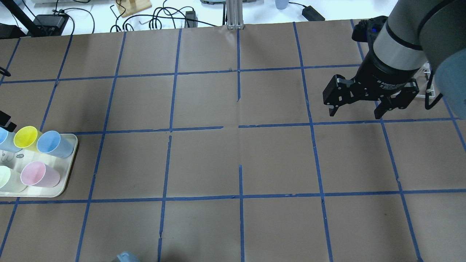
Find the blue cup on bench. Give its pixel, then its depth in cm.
(281, 4), 119.0 cm
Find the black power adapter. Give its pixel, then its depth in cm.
(44, 25), 122.6 cm
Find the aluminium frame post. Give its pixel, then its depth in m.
(235, 8), 0.974 m
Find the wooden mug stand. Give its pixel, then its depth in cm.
(131, 6), 125.9 cm
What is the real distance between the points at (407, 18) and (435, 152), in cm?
69.7
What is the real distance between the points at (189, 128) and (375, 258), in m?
0.681
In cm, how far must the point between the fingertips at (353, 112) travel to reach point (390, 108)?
6.7
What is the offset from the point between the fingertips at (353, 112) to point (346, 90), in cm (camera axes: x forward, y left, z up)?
-5.0, 3.7, 3.9
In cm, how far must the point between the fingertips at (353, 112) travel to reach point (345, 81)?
11.2
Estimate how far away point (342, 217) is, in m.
0.744
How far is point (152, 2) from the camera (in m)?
1.281
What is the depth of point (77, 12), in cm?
128.6
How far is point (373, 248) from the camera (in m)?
0.712
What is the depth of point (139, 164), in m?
0.844
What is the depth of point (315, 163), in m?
0.817
